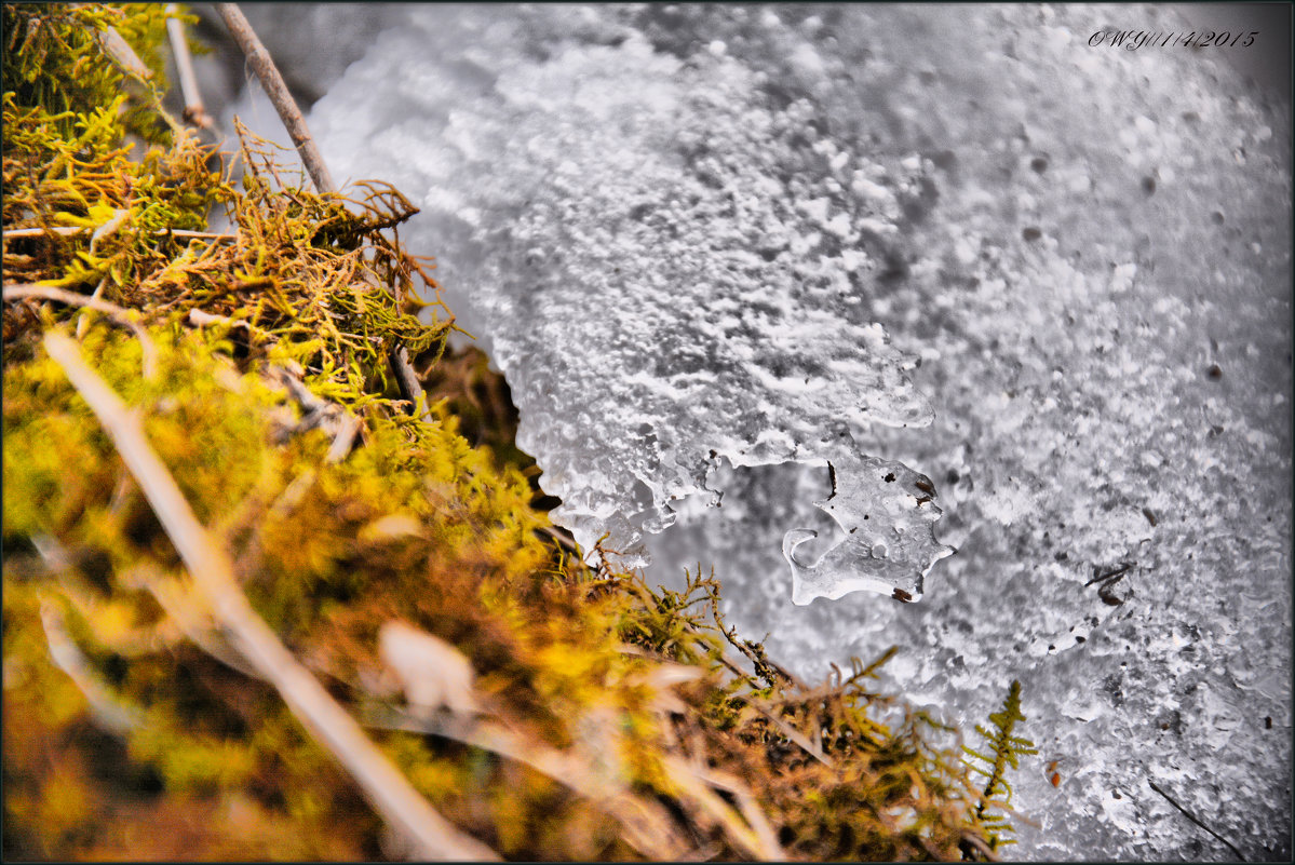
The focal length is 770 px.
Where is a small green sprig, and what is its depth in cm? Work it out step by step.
Pixel: (997, 767)
Edge pixels: (990, 850), (1013, 680)
Size in the image = √((1013 - 990)² + (850 - 680)²) = 172 px
True size ≈ 3.2 cm
Distance from the camera = focal length × true size / size in the image = 770 × 3.2 / 172 = 14.3 cm
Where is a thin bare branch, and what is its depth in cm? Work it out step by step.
Pixel: (84, 674)
Edge pixels: (40, 600), (125, 733)
Size in the image = √((125 - 40)² + (733 - 600)²) = 158 px
True size ≈ 1.9 cm
Distance from the camera = focal length × true size / size in the image = 770 × 1.9 / 158 = 9.3 cm
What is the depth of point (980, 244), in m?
0.19
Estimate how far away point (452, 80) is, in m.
0.20
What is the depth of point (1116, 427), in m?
0.18
